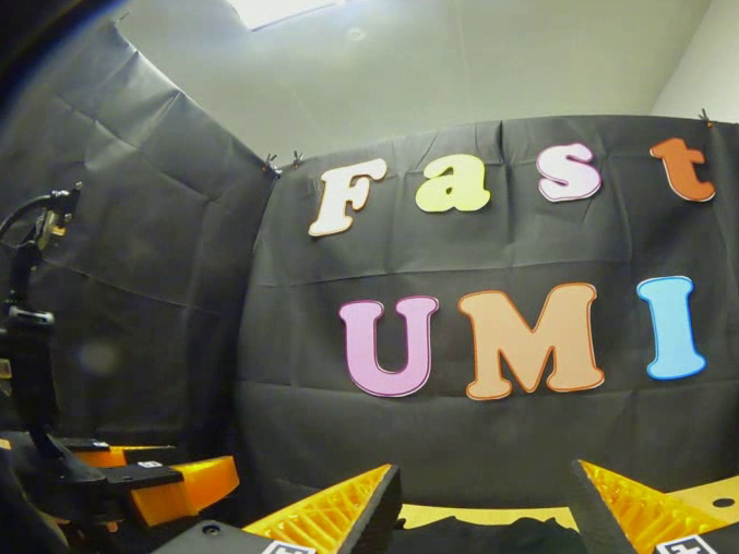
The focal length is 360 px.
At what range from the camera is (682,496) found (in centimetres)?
42.5

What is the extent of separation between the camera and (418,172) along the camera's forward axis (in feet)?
3.760

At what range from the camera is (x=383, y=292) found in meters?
1.018

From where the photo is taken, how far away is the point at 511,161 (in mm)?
1028

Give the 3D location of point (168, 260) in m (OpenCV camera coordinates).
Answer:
(-0.623, -0.086, 0.978)

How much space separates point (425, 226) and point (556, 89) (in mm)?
1795

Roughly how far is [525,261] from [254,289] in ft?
2.987

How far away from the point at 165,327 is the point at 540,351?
104.7 centimetres

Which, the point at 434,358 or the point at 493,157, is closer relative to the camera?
the point at 434,358

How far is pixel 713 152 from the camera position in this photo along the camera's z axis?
730 millimetres

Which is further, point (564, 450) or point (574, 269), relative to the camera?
point (574, 269)

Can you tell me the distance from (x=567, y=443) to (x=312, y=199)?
3.932 ft

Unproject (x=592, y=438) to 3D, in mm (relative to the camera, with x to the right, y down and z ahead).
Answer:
(498, 417, 632)

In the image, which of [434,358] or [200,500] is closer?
[200,500]

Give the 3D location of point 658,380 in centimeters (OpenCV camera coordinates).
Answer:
(67.3, 25.8, 61.6)

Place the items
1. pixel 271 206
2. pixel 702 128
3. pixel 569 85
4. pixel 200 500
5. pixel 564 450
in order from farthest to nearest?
pixel 569 85
pixel 271 206
pixel 702 128
pixel 564 450
pixel 200 500

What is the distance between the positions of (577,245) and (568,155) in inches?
14.59

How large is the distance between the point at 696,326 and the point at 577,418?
424mm

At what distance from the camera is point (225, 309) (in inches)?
47.06

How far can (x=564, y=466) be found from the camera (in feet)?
2.061

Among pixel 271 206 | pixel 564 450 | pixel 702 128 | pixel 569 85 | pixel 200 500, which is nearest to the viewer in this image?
pixel 200 500

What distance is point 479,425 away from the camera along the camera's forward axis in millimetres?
761

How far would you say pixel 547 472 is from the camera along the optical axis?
2.112 ft
